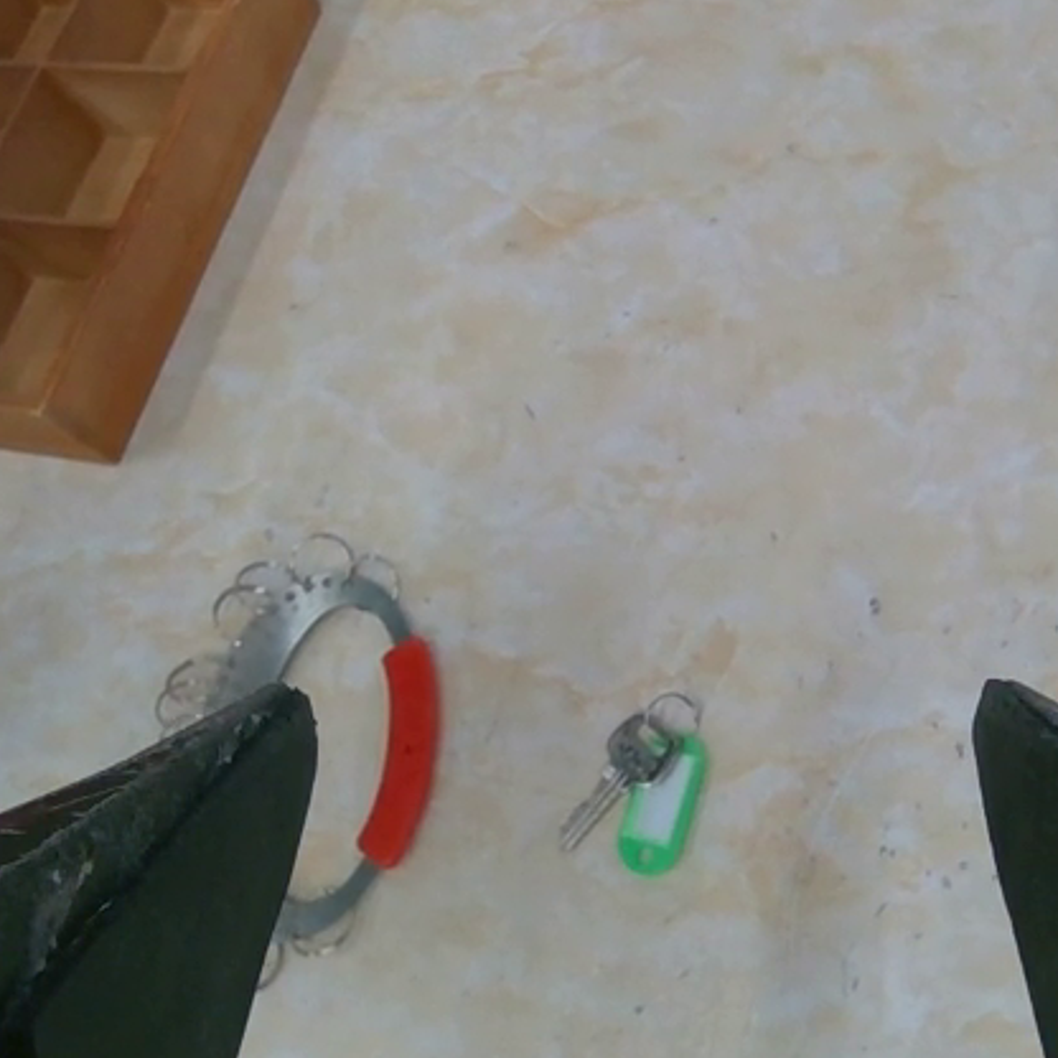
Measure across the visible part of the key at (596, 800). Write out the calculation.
Real span: about 4.9 cm
Endpoints: (560, 845), (653, 733)
Span in pixels = sqrt((653 - 560)^2 + (845 - 733)^2) = 146 px
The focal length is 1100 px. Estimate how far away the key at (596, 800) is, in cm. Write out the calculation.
Distance from the camera = focal length * real span / span in pixels = 1100 * 4.9 / 146 = 36.9 cm
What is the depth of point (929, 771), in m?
0.359
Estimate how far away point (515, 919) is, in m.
0.367
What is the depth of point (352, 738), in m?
0.402
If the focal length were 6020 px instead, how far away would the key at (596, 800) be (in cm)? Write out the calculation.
Distance from the camera = focal length * real span / span in pixels = 6020 * 4.9 / 146 = 202.0 cm
